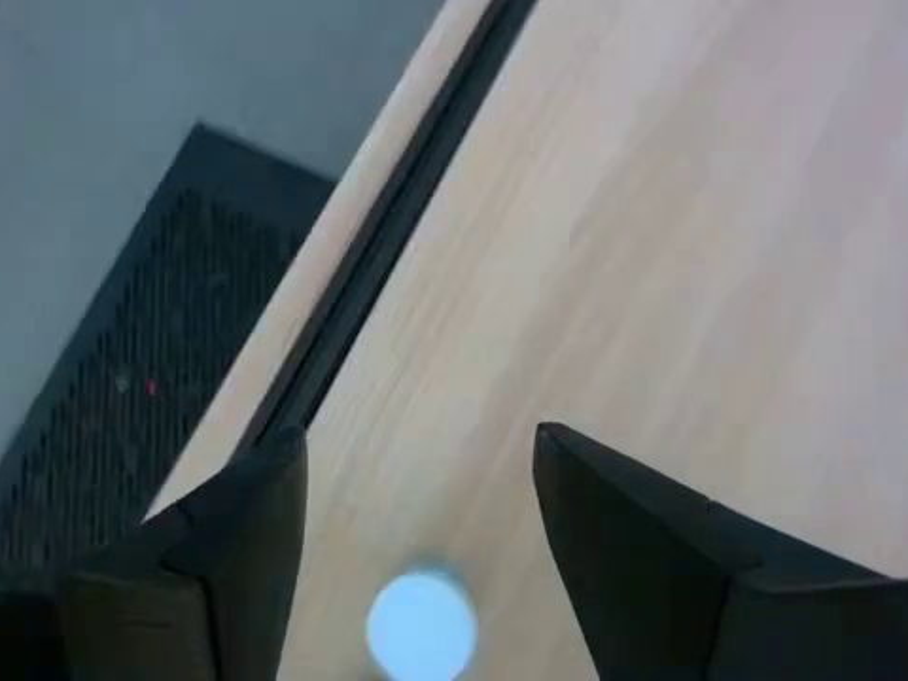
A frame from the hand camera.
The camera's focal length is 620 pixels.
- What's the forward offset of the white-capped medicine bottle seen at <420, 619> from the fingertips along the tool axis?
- Only counting the approach direction, the white-capped medicine bottle seen at <420, 619> is forward of the fingertip plane by 2.8 cm.
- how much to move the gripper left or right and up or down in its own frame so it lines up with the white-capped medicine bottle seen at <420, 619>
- To line the gripper up with the white-capped medicine bottle seen at <420, 619> in its own frame, it should move 0.5 cm right and 6.5 cm down.
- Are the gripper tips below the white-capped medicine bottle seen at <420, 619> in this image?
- No.
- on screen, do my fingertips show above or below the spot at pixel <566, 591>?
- The fingertips appear above the spot at pixel <566, 591> in the frame.
